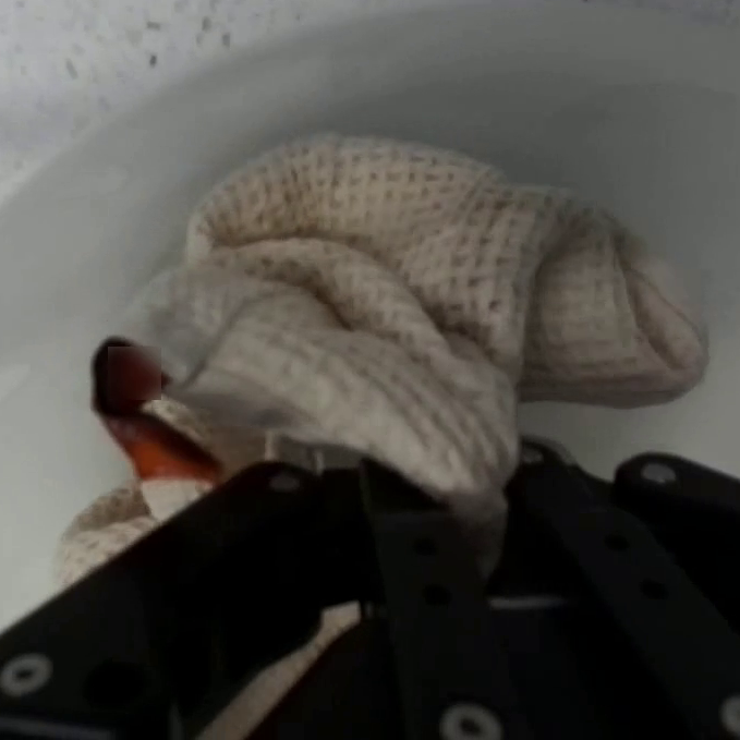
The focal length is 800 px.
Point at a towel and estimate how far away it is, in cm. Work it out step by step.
Position in the image: (402, 291)
Edges: (145, 360), (706, 341)
Apparent size = √((706 − 145)² + (360 − 341)²) = 561 px
Actual size ≈ 10.4 cm
Depth = focal length × actual size / apparent size = 800 × 10.4 / 561 = 14.8 cm
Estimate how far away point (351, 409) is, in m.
0.127
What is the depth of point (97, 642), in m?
0.090
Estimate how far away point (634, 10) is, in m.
0.185
